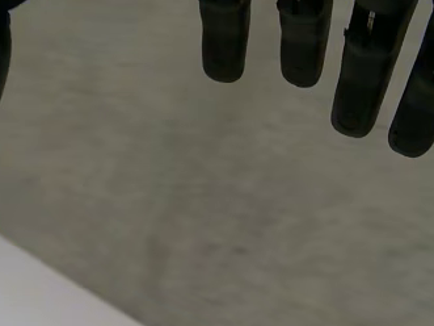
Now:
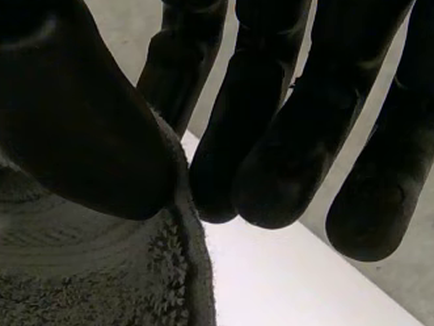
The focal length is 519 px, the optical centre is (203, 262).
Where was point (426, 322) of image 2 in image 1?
out of view
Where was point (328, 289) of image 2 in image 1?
out of view
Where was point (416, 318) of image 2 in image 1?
out of view
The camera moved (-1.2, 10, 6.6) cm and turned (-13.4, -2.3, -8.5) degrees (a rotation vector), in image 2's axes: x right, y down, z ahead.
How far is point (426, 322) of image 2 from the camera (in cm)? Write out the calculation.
Match in image 1: out of view, so can't triangulate
Depth by eye: about 65.4 cm
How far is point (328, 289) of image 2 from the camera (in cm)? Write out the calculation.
Match in image 1: out of view, so can't triangulate
Depth by eye: about 54.3 cm
